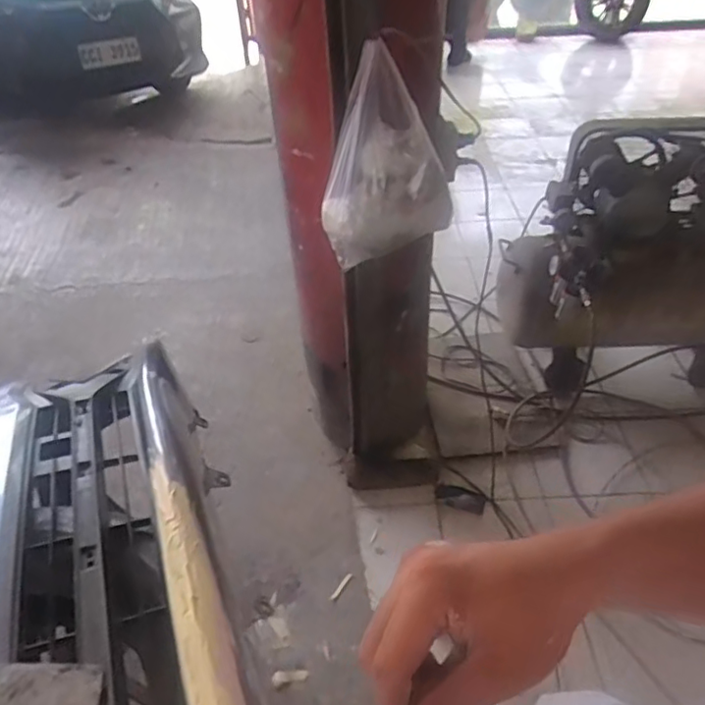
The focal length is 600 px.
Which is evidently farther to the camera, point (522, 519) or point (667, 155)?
point (667, 155)

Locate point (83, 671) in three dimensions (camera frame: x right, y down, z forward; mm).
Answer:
(-245, 291, 546)

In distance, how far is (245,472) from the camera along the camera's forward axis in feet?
6.437

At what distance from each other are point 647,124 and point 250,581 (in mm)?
1755

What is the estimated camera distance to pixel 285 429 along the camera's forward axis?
2025 mm

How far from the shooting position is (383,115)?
113.2 centimetres

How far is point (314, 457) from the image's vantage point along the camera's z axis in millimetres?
1951

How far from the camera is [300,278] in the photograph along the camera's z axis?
1608 mm

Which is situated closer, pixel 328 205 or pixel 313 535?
pixel 328 205

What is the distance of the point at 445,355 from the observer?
2243mm

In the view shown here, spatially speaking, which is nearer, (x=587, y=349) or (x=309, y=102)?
(x=309, y=102)

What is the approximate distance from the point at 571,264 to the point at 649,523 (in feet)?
4.829

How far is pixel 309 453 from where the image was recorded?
6.434 feet

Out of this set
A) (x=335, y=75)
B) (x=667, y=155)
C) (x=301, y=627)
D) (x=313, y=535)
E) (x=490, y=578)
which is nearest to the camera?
(x=490, y=578)

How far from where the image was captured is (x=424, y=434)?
6.436 ft

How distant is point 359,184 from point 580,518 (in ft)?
3.940

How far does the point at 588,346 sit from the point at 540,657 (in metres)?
1.988

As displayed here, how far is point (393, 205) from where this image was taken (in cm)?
118.7

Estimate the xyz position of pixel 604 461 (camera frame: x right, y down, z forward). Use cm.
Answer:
(80.0, 34.8, 190.0)

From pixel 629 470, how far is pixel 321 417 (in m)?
0.982

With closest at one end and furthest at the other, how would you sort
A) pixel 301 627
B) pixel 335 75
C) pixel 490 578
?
pixel 490 578 → pixel 335 75 → pixel 301 627

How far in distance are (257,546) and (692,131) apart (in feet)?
5.803

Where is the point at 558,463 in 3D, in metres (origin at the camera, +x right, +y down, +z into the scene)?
(0.642, 0.348, 1.868)
